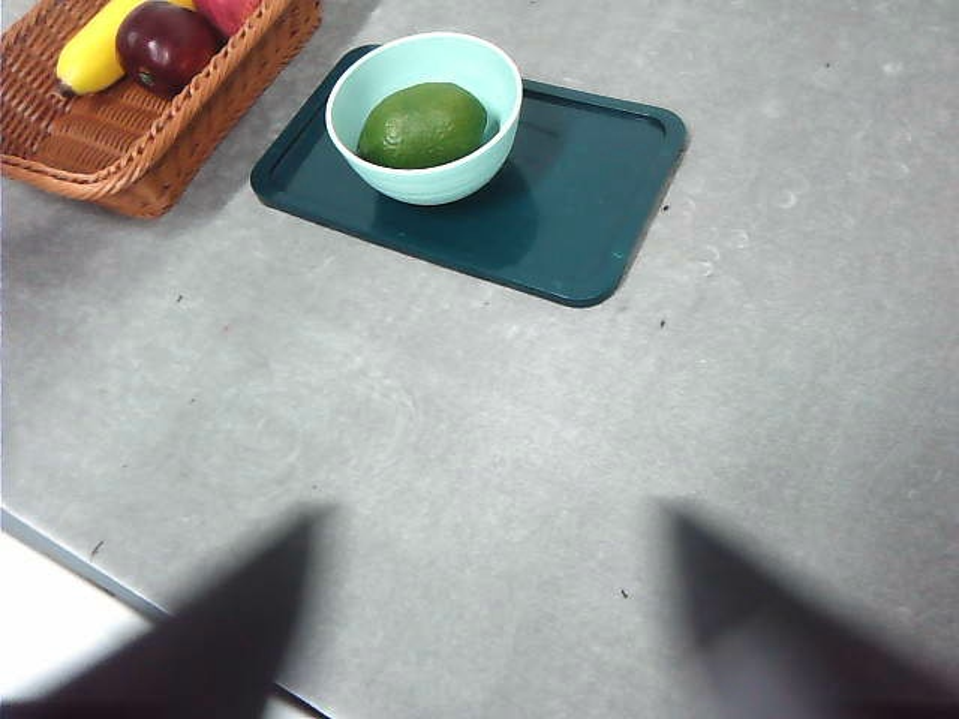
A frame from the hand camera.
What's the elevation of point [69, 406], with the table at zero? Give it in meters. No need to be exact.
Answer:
0.00 m
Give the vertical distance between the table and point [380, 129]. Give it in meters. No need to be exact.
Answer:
0.05 m
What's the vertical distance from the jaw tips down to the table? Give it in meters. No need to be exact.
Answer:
0.22 m
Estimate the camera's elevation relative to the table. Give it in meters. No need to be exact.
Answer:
0.34 m
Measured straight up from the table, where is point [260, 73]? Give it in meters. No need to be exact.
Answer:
0.02 m
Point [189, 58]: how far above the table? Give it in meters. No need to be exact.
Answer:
0.05 m
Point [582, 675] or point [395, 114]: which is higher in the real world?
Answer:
point [395, 114]
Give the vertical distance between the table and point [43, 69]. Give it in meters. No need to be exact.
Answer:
0.04 m
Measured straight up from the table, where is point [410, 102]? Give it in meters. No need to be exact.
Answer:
0.06 m
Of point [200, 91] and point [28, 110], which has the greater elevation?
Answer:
point [200, 91]
